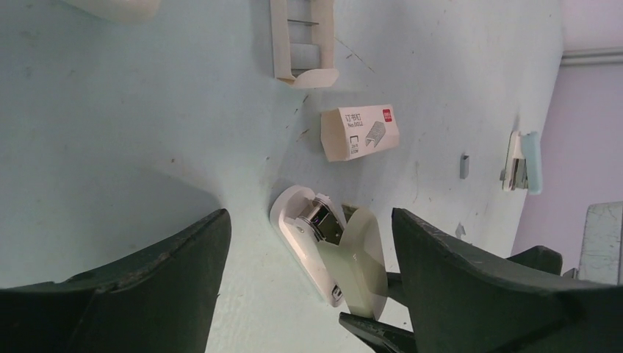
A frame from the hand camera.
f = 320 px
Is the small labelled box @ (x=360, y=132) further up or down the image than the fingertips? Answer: Up.
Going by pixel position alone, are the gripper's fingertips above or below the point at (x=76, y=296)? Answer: Above.
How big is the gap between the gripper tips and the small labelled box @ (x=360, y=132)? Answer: Around 6.3 cm.
